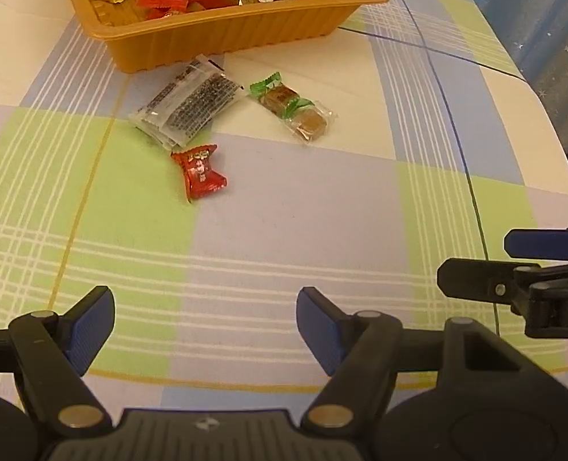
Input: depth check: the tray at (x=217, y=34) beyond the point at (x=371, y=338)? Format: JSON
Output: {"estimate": true}
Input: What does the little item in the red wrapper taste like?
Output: Can't tell from a photo.
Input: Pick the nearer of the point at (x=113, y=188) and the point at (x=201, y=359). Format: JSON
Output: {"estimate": "point at (x=201, y=359)"}
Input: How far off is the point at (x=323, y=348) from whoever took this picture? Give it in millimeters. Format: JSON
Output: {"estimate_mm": 118}
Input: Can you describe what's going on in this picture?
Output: Black gripper fingers are held over a checked cloth where a few small wrapped items lie near an orange-yellow container with more red items in it.
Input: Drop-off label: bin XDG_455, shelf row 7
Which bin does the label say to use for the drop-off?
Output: The label says to use bin XDG_455.
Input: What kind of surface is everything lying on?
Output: A plaid-patterned cloth.
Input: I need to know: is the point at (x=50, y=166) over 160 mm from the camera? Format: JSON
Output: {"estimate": true}
